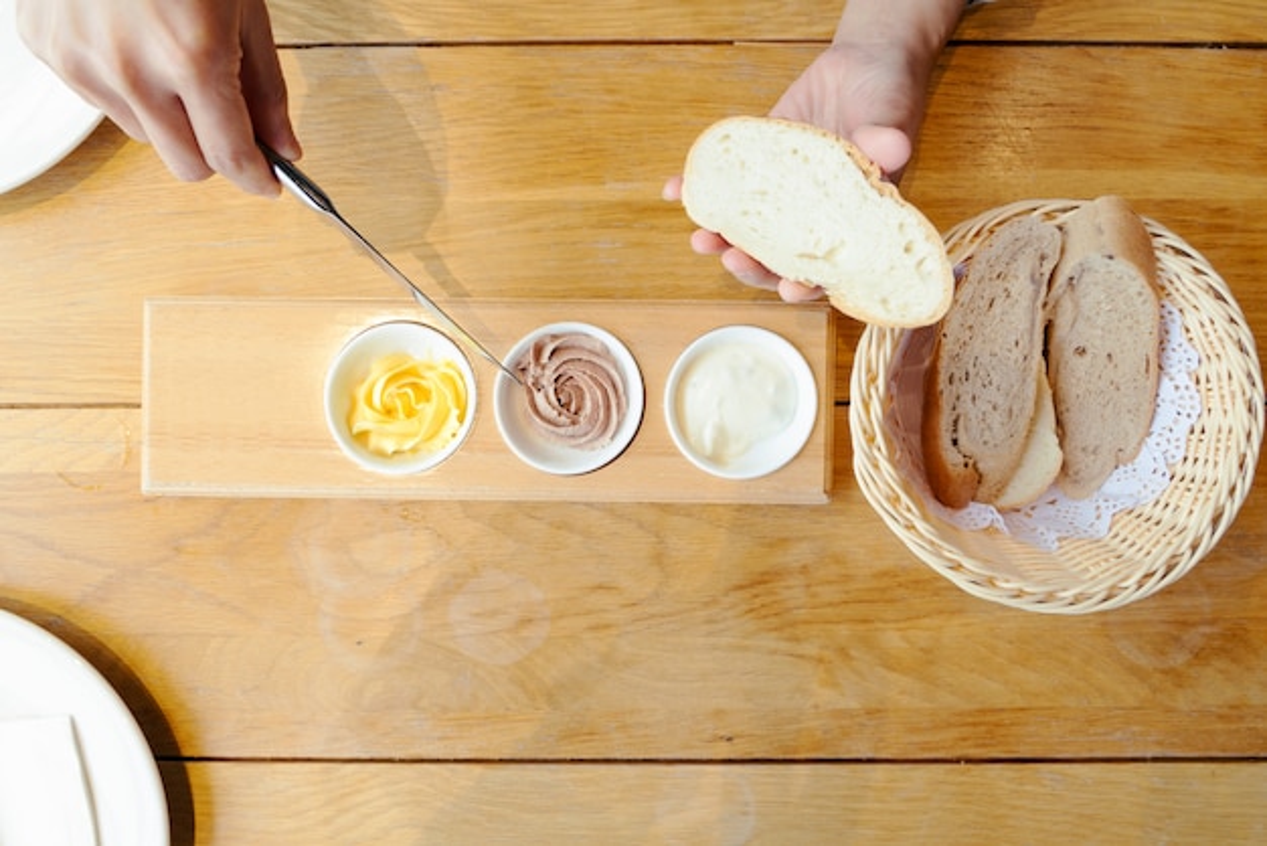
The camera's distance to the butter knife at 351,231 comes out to 60 cm.
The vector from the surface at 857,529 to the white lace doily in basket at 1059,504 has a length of 10 cm.
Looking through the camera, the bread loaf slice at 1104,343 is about 63 cm away.
